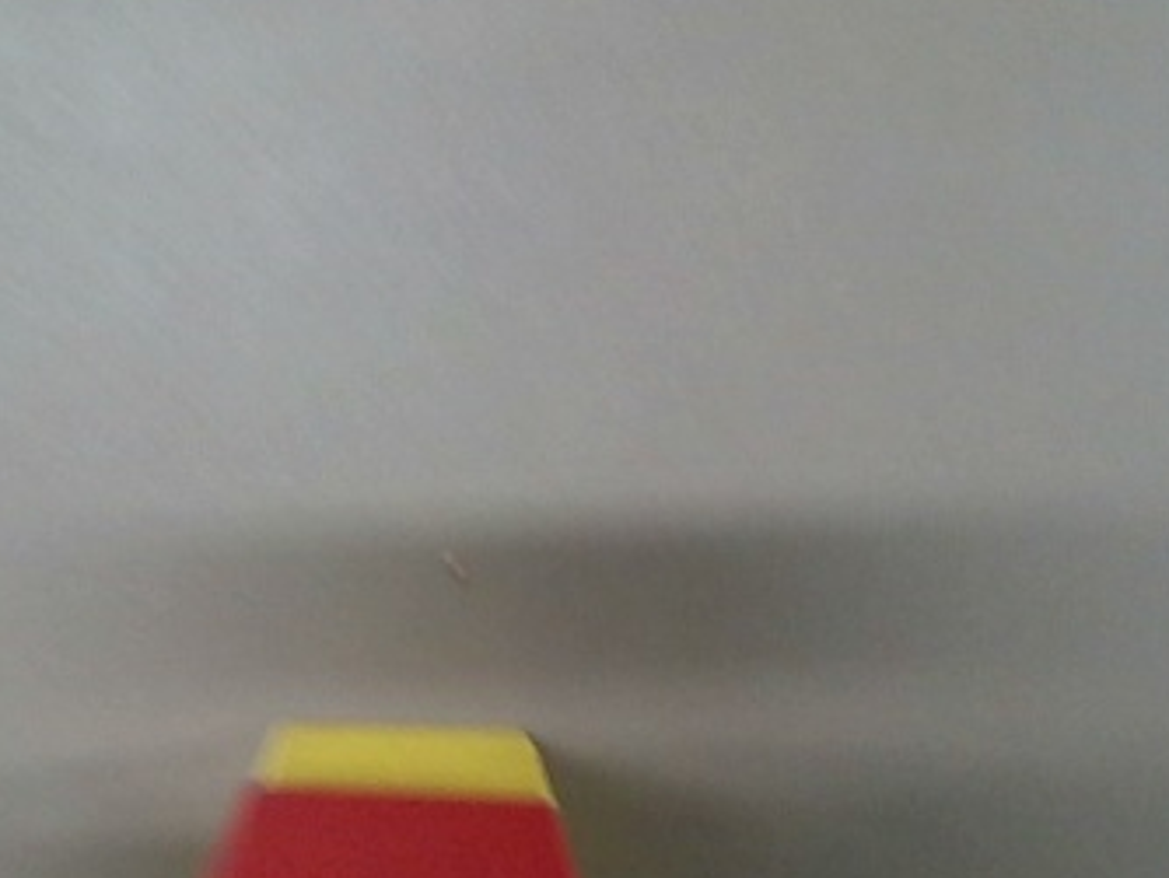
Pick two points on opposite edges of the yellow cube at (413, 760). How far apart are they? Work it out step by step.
Physical size ~ 4.8 cm
Edges: (261, 751), (544, 768)
Size in pixels = sqrt((544 - 261)**2 + (768 - 751)**2) = 284 px
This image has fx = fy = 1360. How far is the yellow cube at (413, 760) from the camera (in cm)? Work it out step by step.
Distance = focal length * physical size / size in pixels = 1360 * 4.8 / 284 = 23.0 cm
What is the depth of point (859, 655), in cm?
24.3
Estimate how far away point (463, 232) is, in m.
0.238
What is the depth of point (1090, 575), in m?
0.240
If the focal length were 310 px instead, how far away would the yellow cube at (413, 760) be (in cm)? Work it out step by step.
Distance = focal length * physical size / size in pixels = 310 * 4.8 / 284 = 5.2 cm
